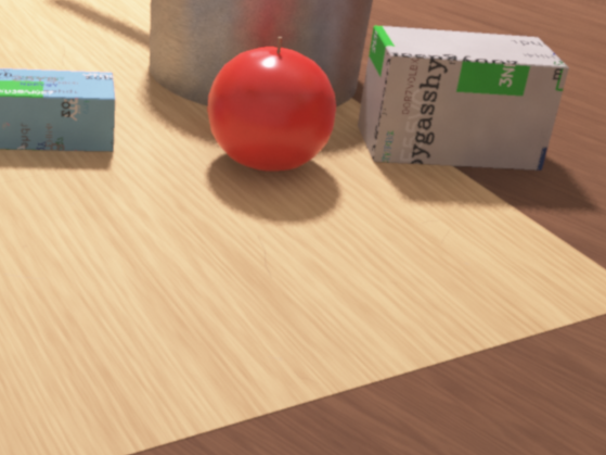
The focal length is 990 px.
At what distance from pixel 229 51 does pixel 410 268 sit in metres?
0.232

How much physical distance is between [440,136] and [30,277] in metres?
0.296

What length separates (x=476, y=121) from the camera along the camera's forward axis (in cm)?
66.2

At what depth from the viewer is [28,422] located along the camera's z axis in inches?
15.91

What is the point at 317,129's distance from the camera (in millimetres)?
604

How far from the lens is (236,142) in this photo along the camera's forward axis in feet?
1.976

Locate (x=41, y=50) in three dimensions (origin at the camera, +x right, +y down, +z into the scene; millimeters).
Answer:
(-206, -139, 776)

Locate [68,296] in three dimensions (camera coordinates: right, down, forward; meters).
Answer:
(-0.115, 0.034, 0.486)

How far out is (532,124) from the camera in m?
0.669

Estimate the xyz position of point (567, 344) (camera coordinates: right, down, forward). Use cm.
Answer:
(13.4, 5.9, 50.4)

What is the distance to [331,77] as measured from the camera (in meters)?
0.724

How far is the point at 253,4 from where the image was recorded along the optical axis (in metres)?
0.673

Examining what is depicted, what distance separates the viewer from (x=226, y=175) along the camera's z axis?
62.3 centimetres

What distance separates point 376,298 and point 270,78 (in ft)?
0.510

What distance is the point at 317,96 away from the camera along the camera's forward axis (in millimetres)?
600
